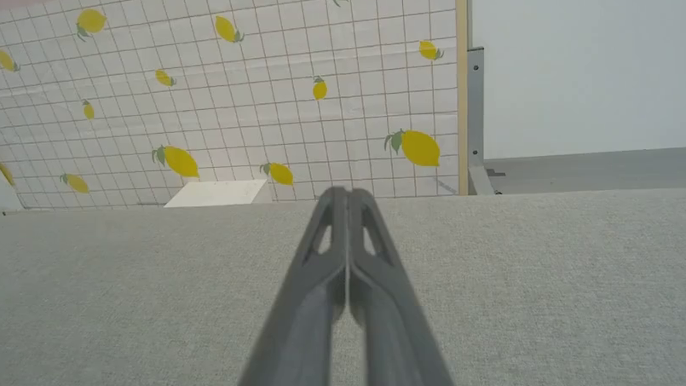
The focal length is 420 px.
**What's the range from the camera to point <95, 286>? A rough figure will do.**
Point <95, 286> sits about 0.36 m away.

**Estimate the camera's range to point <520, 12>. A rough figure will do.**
0.88 m from the camera.

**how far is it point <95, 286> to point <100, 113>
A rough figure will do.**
Just about 0.78 m.

